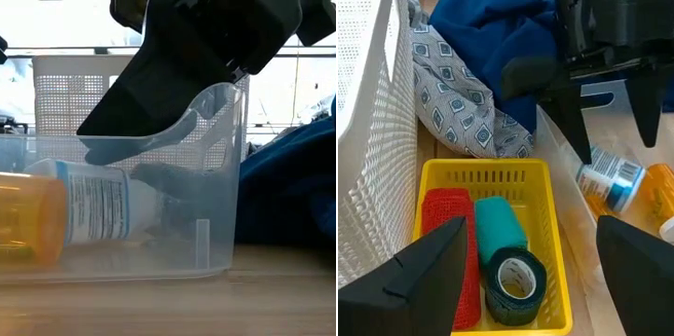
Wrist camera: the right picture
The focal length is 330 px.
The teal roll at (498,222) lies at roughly 28 centimetres from the camera.
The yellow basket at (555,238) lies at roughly 26 centimetres from the camera.
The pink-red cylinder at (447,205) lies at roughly 27 centimetres from the camera.
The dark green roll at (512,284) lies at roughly 26 centimetres from the camera.
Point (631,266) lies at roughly 8 centimetres from the camera.
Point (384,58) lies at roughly 16 centimetres from the camera.
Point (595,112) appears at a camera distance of 45 centimetres.
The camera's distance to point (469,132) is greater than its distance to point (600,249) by 21 centimetres.
